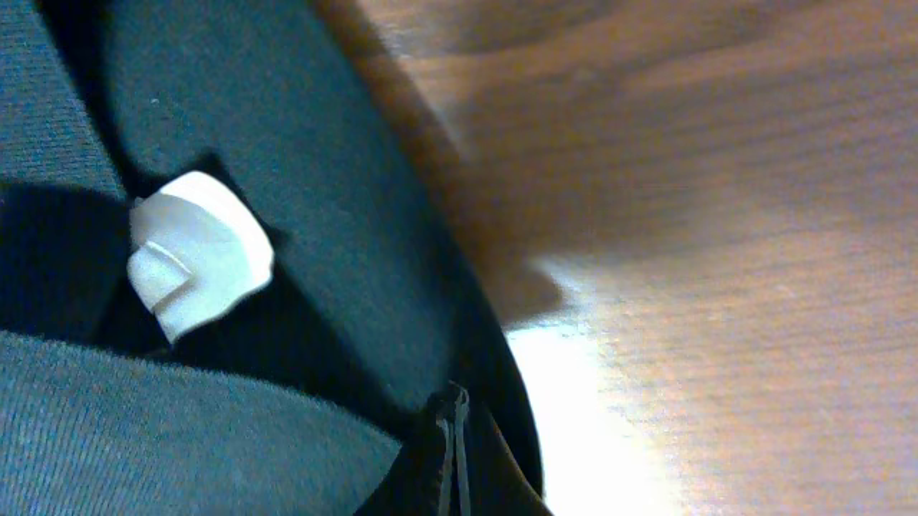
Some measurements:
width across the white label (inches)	1.1
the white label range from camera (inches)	3.8
